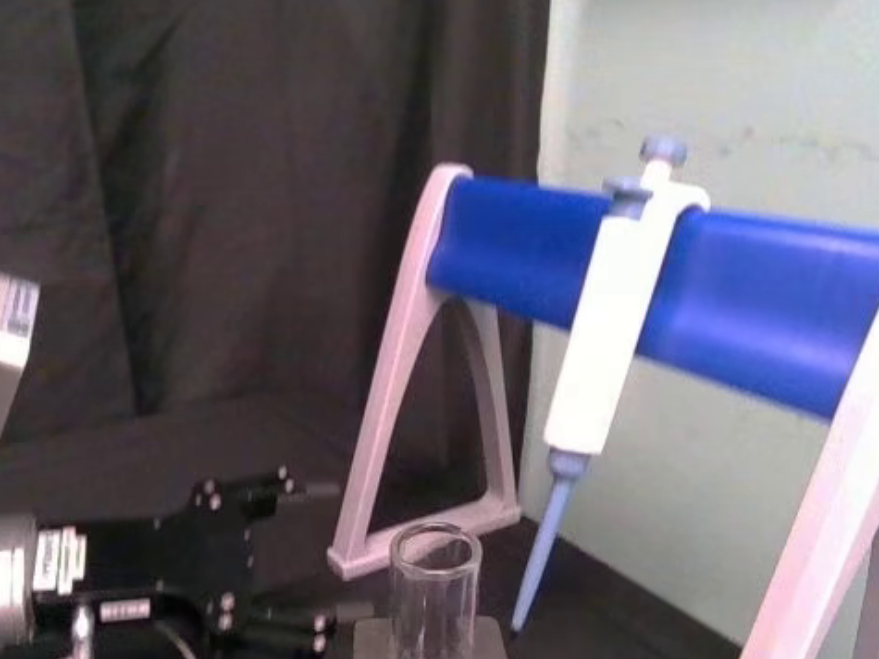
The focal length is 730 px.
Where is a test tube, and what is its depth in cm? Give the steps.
Location: (435, 556)
Endpoints: (395, 655), (470, 655)
Span in the image = 470 - 395 = 75 px
True span ≈ 1.5 cm
Depth = focal length × true span / span in the image = 730 × 1.5 / 75 = 14.6 cm
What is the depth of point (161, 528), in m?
0.344
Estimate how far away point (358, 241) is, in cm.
80.7
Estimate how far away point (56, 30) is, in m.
0.591
